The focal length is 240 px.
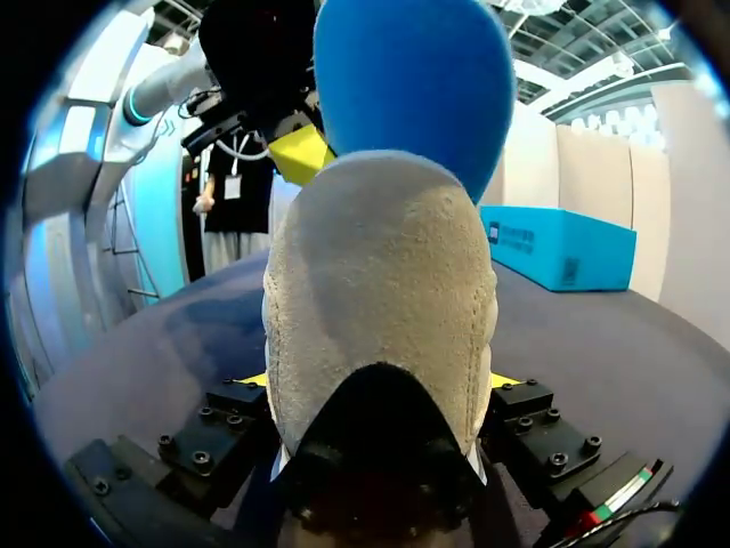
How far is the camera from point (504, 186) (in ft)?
4.702

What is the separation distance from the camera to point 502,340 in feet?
0.672

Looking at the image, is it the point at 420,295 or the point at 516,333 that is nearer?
the point at 420,295

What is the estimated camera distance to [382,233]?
0.204 ft

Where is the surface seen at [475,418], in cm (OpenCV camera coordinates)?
(3.2, 4.6, 6.7)

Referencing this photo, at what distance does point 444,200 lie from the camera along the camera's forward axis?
6.3cm

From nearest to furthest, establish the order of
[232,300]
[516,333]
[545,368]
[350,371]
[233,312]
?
[350,371], [545,368], [516,333], [233,312], [232,300]

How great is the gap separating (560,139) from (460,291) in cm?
248.0

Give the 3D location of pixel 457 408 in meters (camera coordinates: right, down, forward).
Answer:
(0.024, 0.039, 0.064)

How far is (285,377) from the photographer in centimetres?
6.5

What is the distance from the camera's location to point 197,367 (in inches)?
5.71

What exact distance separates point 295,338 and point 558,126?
256.5 cm

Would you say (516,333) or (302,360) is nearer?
(302,360)

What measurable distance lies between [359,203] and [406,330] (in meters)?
0.036

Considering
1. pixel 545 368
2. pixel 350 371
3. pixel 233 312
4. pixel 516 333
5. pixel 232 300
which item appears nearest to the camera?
pixel 350 371

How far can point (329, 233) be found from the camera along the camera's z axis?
6.3 centimetres

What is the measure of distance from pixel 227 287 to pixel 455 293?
0.380 metres

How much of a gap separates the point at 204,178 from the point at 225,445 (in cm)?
290.4

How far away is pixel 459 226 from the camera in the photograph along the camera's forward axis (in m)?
0.065

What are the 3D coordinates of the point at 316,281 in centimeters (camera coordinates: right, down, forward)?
(-1.7, 0.0, 6.3)

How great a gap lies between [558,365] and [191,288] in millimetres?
506

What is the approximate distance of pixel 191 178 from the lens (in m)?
1.871

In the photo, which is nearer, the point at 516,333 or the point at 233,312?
the point at 516,333
